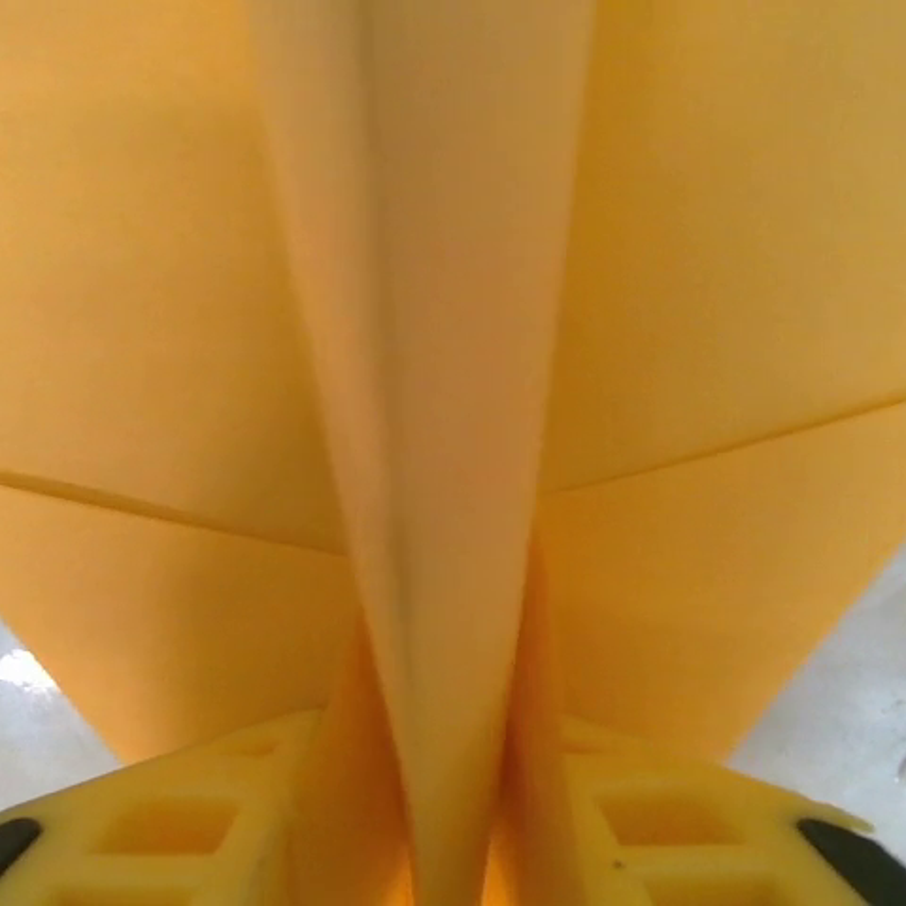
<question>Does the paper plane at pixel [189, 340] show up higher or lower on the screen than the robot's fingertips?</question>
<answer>higher</answer>
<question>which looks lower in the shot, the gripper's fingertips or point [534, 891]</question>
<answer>point [534, 891]</answer>
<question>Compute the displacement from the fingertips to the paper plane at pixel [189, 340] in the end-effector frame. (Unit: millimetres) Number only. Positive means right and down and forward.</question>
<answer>(-25, -49, 9)</answer>
